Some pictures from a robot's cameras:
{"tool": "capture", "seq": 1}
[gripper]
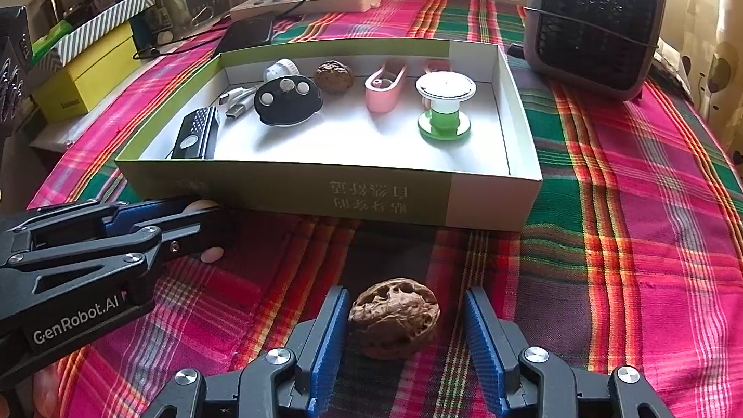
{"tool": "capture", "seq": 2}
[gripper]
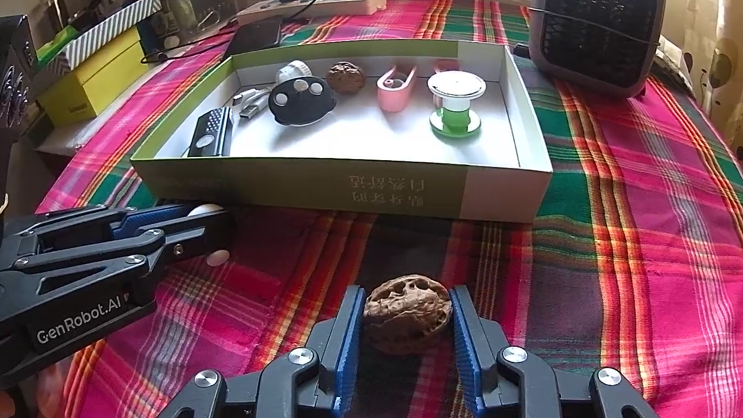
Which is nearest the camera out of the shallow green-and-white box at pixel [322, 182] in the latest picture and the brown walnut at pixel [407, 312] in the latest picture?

The brown walnut

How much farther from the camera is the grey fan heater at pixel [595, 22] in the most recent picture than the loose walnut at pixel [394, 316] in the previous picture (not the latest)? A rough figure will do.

9 centimeters

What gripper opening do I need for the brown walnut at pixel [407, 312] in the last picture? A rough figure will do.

3 centimeters

